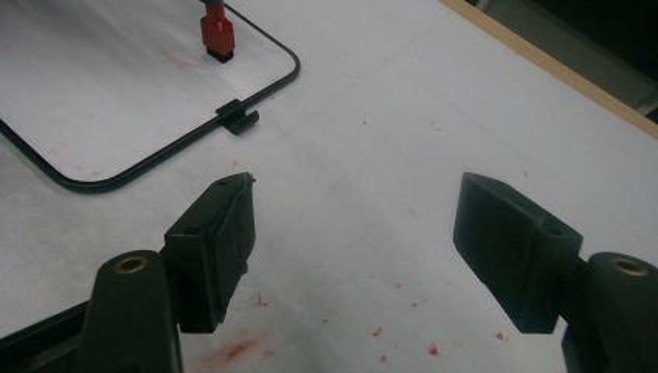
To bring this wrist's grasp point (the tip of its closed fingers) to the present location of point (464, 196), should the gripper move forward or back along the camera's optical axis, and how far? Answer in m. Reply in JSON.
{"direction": "back", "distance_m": 0.018}

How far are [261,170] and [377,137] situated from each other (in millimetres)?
81

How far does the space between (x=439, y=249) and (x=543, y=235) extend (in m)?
0.12

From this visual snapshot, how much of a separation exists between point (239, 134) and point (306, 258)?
3.13 inches

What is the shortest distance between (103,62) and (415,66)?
0.718ft

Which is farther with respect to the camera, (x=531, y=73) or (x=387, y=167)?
(x=531, y=73)

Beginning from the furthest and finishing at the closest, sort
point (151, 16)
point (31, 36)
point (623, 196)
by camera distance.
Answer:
point (623, 196) > point (151, 16) > point (31, 36)

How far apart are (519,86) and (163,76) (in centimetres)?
29.4

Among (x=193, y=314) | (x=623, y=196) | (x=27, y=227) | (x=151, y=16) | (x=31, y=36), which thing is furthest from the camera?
(x=623, y=196)

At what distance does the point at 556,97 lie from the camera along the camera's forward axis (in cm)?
31.4

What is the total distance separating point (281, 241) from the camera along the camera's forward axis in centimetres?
16.0

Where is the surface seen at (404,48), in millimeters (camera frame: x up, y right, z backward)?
(118, 66, -287)

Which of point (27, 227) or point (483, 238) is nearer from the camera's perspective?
point (483, 238)

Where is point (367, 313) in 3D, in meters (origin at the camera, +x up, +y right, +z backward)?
(-0.057, 0.018, -0.152)

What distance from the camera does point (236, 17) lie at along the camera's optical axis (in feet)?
0.80

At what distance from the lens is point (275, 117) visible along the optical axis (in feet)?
0.67

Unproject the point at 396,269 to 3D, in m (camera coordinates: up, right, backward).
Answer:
(-0.041, 0.035, -0.169)

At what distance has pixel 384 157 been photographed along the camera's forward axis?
209 millimetres

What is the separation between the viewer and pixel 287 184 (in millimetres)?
179

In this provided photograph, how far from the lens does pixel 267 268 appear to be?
15.1cm

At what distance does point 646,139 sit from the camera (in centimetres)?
32.0

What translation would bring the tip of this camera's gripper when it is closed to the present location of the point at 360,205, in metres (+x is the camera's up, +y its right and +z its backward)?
(-0.002, 0.009, -0.072)

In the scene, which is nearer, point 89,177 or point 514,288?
point 514,288

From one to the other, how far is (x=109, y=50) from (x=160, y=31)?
3.4cm

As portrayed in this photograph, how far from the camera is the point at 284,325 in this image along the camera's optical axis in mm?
140

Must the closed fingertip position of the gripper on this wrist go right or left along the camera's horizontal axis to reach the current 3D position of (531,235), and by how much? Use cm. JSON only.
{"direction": "right", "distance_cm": 3.4}

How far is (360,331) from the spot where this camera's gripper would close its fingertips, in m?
0.07
